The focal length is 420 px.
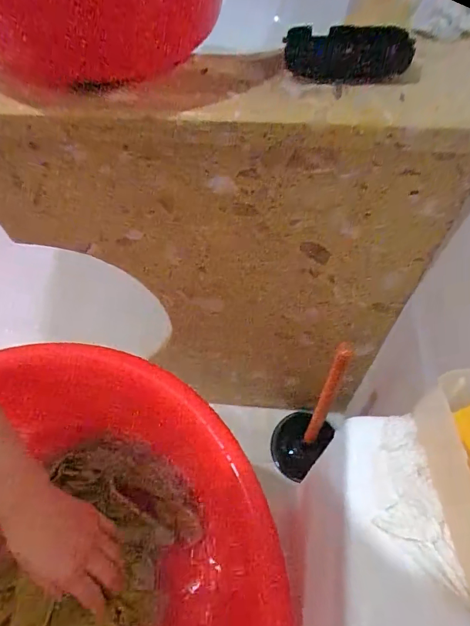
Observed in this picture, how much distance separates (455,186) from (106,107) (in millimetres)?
344

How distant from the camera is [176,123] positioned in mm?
374

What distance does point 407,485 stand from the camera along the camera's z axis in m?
0.27

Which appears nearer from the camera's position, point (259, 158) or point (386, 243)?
point (259, 158)

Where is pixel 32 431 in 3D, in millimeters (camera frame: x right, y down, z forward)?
(-246, 143, 505)

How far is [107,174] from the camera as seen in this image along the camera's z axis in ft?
1.53

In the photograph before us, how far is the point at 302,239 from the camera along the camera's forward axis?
20.51 inches

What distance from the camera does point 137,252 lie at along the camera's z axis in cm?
58.4

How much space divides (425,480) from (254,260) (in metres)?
0.37

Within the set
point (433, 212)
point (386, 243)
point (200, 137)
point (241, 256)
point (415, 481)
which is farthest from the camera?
point (241, 256)

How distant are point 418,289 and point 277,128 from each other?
1.024 feet

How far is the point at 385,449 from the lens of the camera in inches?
10.97

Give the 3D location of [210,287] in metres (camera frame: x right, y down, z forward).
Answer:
(-0.037, -0.039, 0.639)

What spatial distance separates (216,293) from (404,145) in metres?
0.35

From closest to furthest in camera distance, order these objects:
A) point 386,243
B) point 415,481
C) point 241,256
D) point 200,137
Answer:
point 415,481 → point 200,137 → point 386,243 → point 241,256

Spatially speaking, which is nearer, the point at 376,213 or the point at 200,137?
the point at 200,137

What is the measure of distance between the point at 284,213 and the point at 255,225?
0.134 ft

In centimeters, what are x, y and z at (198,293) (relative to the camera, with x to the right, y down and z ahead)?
(-5.8, -3.1, 65.4)

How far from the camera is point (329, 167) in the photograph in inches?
16.29

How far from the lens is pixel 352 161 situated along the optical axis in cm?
40.4

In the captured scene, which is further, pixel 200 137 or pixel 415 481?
pixel 200 137

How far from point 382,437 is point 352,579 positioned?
0.288 ft

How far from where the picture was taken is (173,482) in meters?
0.51
